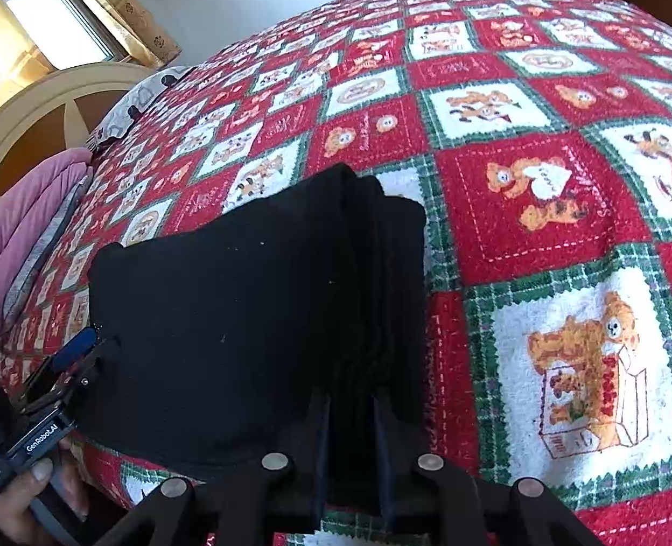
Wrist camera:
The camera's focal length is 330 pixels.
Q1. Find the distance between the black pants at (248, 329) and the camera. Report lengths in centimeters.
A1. 14.6

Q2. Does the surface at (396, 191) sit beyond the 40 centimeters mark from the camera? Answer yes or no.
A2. no

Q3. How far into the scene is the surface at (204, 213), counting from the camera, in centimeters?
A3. 28.9

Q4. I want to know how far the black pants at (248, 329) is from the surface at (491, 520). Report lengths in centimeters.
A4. 12.3

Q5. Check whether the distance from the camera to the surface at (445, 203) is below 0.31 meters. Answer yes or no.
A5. yes

